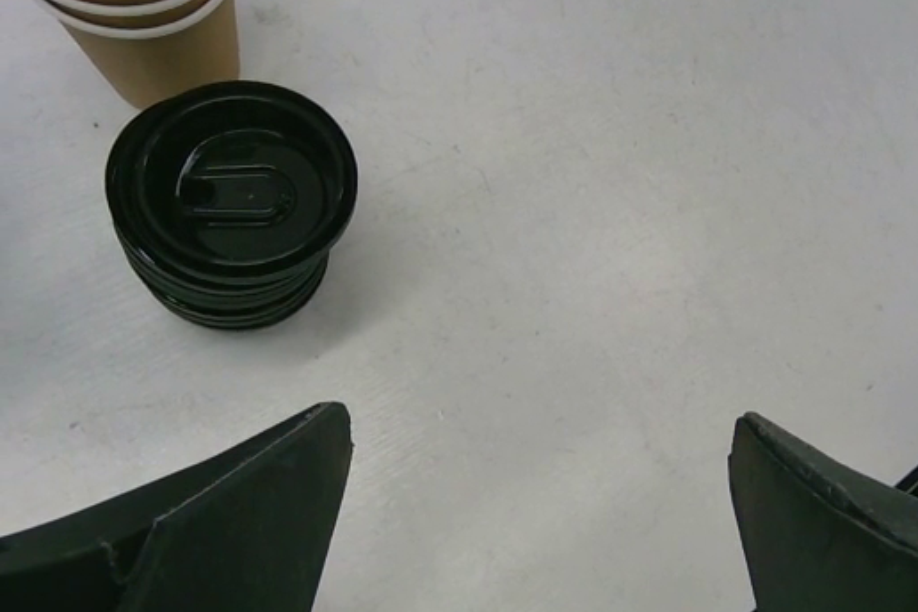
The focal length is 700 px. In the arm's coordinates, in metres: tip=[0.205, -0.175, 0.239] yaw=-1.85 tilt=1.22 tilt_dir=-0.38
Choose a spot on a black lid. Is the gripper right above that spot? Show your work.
Black lid: pixel (233, 177)
Spot straight below the gripper: (440, 511)
Offset right in the picture ≈ -0.103 m
Offset up in the picture ≈ 0.128 m
Picture right, in the arm's axes = (cos(yaw), sin(yaw)) = (cos(-1.85), sin(-1.85)) = (-0.276, -0.961)
Picture up, in the arm's axes = (-sin(yaw), cos(yaw)) = (0.961, -0.276)
Move = offset right × picture right + offset up × picture up = -0.103 × (-0.276, -0.961) + 0.128 × (0.961, -0.276) = (0.151, 0.064) m
New position = tip + move = (0.205, -0.175) + (0.151, 0.064) = (0.356, -0.111) m
Distance to move = √(0.151² + 0.064²) = 0.164 m
Lined up (within 0.02 m)? 0.164 ≥ 0.02, so no
